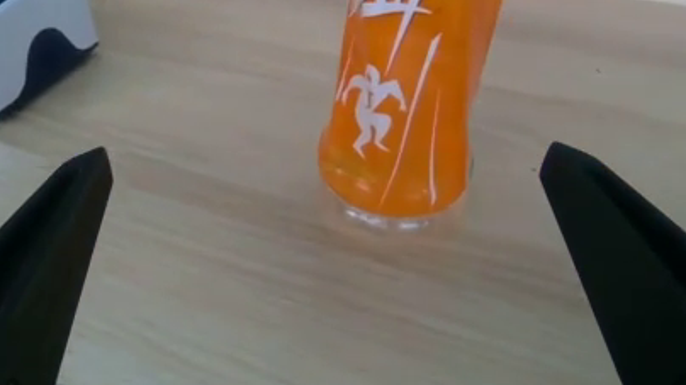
Operator: Work out which of the point at x=345, y=156 and the orange bottle at x=416, y=60 is closer to the camera.
(A) the orange bottle at x=416, y=60
(B) the point at x=345, y=156
Robot: (A) the orange bottle at x=416, y=60
Operator: Distance of the orange bottle at x=416, y=60 relative to the point at x=357, y=134?
(A) 2.1 cm
(B) 4.0 cm
Robot: (B) 4.0 cm
Operator: How far apart are the point at x=90, y=68 and the point at x=345, y=156 in real space, point to point?
(A) 45.9 cm
(B) 11.4 cm
(C) 22.9 cm
Robot: (C) 22.9 cm
Operator: What is the distance between the camera and the point at x=90, y=68?
(A) 53.2 cm
(B) 35.7 cm
(C) 79.2 cm
(D) 24.0 cm
Robot: (B) 35.7 cm
Operator: I wonder if the point at x=488, y=5 is further away from the camera than the point at x=593, y=51.
(A) No
(B) Yes
Robot: (A) No
Operator: I need to know which of the point at x=146, y=309 and the point at x=484, y=260 is farther from the camera.
(A) the point at x=484, y=260
(B) the point at x=146, y=309
Robot: (A) the point at x=484, y=260
Operator: The point at x=593, y=51 from the point at x=146, y=309, distance?
(A) 35.3 cm
(B) 16.4 cm
(C) 7.6 cm
(D) 75.8 cm
Robot: (A) 35.3 cm
